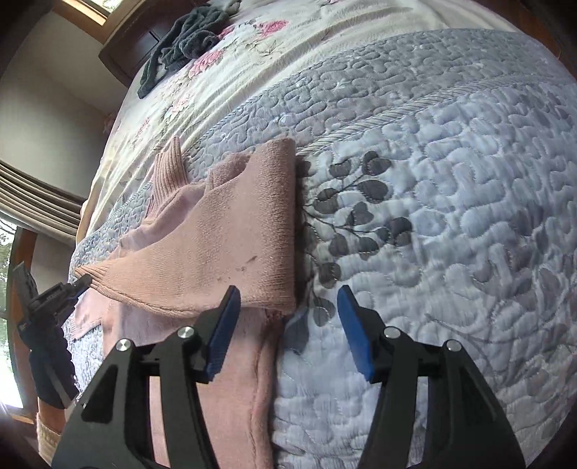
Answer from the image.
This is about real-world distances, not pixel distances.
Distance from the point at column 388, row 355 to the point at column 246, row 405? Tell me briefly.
Looks like 14.3 cm.
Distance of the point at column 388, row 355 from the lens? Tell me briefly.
6.6 cm from the camera.
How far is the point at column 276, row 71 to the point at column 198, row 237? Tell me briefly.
Looks like 28.8 cm.
